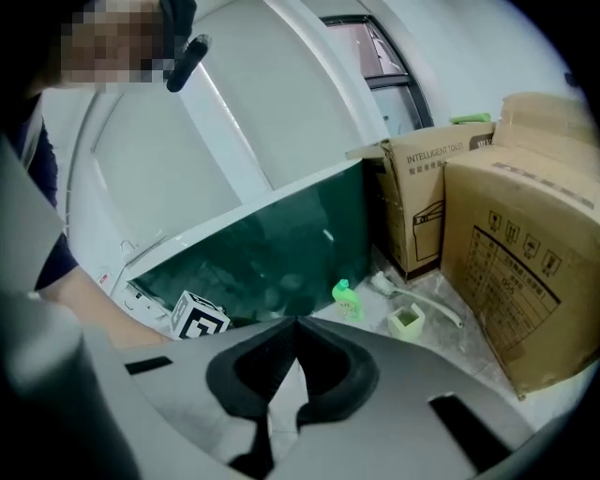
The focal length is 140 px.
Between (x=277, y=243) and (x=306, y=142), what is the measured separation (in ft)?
2.917

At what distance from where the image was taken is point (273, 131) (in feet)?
2.737

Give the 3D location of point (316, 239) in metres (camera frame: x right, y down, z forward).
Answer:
(0.045, -0.016, 0.406)

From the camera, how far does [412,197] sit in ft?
1.088

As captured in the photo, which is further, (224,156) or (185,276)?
(224,156)

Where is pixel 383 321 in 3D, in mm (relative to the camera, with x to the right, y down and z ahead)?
(309, 282, 448)

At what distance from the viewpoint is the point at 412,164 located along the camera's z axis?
28.4cm

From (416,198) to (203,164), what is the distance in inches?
51.25

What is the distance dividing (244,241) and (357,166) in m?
0.380

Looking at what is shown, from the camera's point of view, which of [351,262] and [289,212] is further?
[351,262]

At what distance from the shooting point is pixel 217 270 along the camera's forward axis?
0.364 m

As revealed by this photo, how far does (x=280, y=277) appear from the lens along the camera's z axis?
17.27 inches

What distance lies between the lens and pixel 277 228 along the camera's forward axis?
35.6 centimetres

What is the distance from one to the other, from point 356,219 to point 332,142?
798 mm

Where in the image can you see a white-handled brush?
(442, 307)

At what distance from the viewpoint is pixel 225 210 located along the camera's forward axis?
1.064m

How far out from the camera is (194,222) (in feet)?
3.571

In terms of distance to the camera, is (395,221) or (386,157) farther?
(395,221)
